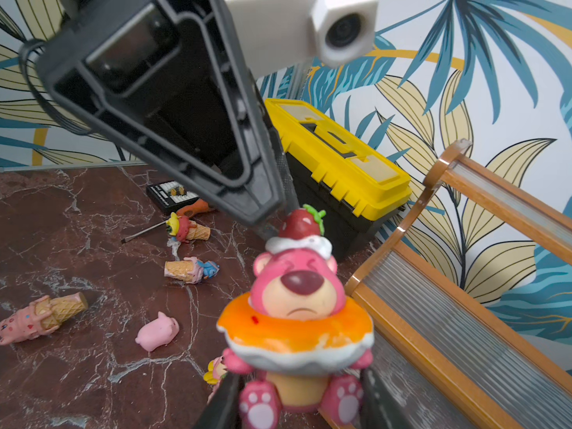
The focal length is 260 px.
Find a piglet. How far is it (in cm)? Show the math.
Pixel: (158, 331)
Edges: (148, 323), (168, 343)
Span in pixels = sqrt((168 - 148)**2 + (343 - 323)**2) = 28 px
Real span ~ 3.4 cm
Depth = focal length * real span / span in pixels = 260 * 3.4 / 28 = 31.6 cm
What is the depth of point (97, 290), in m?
0.352
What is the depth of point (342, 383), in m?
0.085
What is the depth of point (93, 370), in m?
0.292
